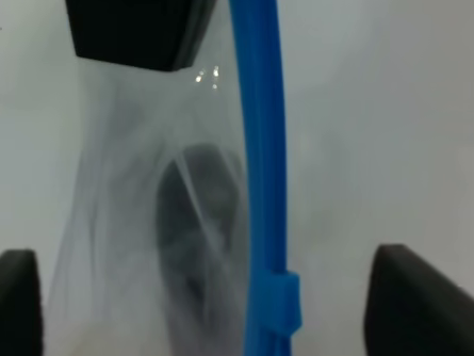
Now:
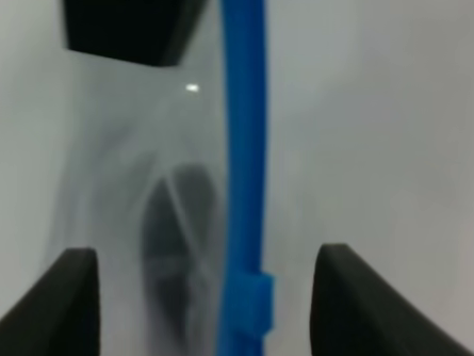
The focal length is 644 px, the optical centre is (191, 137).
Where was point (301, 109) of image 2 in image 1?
[313, 84]
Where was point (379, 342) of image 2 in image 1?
on the gripper
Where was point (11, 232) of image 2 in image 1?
[28, 210]
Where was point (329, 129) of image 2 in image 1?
[342, 104]
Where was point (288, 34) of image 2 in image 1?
[298, 7]
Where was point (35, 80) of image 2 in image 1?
[46, 57]
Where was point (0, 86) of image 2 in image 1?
[11, 64]
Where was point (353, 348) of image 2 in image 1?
on the gripper
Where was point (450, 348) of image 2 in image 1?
on the gripper
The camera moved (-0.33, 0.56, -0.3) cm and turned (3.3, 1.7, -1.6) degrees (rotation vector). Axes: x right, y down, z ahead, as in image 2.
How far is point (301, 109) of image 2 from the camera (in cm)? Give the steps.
In image 1: (313, 84)
Lens distortion: small
Corrected for the turn = (313, 84) rotated by (-3.3, -1.7, 1.6) degrees = (294, 125)
Parallax in y = 125 - 109 = 16 px
Pixels from centre = 125 - 137 = -12 px
Depth = (focal length * move down - pixels from centre * move ahead) / parallax = (644 * 0.56 - (-12) * (-0.3)) / 16 = (360.64 - 3.6) / 16 = 357.04 / 16 = 22.3 cm
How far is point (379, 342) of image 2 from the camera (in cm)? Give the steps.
In image 1: it moves with the camera, so can't triangulate
Depth by eye ~ 8.8 cm
